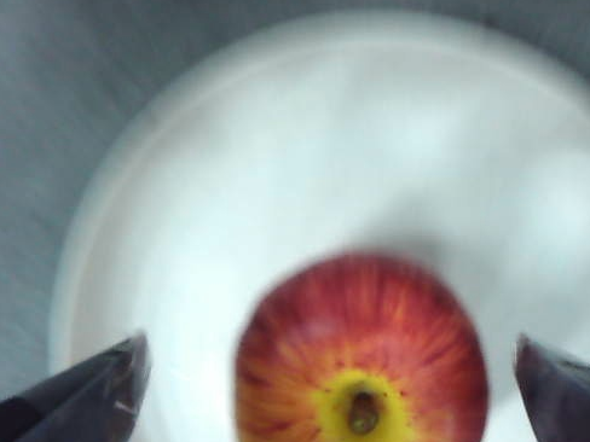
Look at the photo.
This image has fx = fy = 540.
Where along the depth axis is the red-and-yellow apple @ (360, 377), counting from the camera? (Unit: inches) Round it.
Looks like 5 inches.
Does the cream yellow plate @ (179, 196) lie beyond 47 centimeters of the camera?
Nope
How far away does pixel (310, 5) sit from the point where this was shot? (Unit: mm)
It's about 195 millimeters away.
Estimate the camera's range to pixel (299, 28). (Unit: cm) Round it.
Close to 20 centimeters.
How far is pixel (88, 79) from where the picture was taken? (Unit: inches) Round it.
8 inches from the camera.
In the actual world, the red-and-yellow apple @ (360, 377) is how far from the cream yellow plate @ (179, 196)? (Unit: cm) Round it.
About 11 centimeters, straight-line.
